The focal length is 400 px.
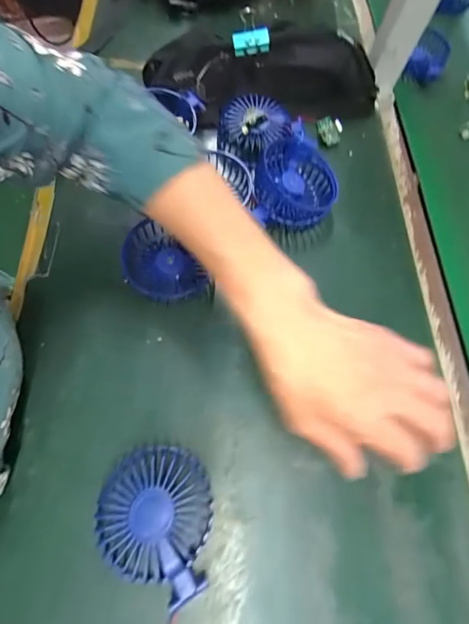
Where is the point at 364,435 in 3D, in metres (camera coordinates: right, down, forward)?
(0.083, 0.075, 0.266)

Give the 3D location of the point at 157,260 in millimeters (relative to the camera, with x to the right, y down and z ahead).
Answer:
(-75, -53, 387)

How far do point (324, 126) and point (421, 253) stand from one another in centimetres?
18.7

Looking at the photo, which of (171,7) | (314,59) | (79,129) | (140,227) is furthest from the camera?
(171,7)

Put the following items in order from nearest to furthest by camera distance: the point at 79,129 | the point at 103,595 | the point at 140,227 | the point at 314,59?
the point at 79,129 < the point at 103,595 < the point at 140,227 < the point at 314,59

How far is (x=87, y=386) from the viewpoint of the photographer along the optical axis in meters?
0.369

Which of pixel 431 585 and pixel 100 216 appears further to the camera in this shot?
pixel 100 216

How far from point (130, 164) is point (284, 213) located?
0.179m

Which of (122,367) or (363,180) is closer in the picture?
(122,367)

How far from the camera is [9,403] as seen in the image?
30.9 centimetres

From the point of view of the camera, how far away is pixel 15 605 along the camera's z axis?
326 millimetres

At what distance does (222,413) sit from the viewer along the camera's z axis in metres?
0.374

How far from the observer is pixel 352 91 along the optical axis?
0.449 m

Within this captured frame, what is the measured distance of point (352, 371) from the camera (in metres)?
0.263

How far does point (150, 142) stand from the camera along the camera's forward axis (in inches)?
10.21

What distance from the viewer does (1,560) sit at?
332 millimetres

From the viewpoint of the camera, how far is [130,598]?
331mm

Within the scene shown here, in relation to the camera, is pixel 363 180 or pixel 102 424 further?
pixel 363 180

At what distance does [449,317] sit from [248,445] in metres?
0.242

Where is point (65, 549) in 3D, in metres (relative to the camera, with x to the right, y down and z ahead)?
(-0.127, 0.175, 0.340)

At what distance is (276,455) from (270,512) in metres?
0.042

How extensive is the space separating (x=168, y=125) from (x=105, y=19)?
448 millimetres

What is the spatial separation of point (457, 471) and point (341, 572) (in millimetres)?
125
